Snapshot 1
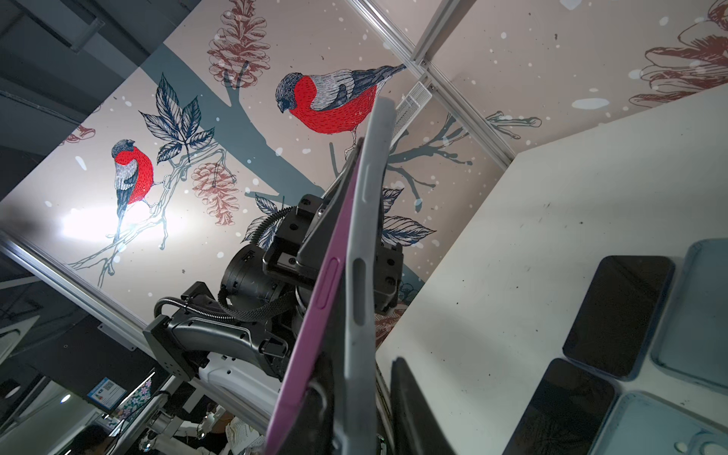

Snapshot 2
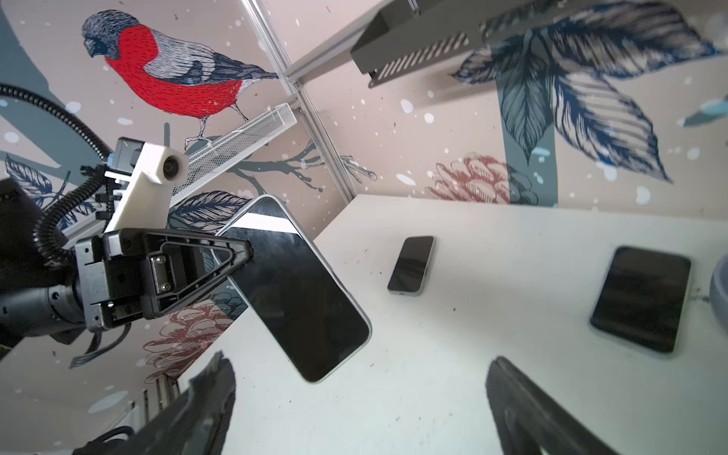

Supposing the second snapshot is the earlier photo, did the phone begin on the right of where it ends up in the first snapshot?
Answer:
No
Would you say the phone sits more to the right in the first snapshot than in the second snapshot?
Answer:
Yes
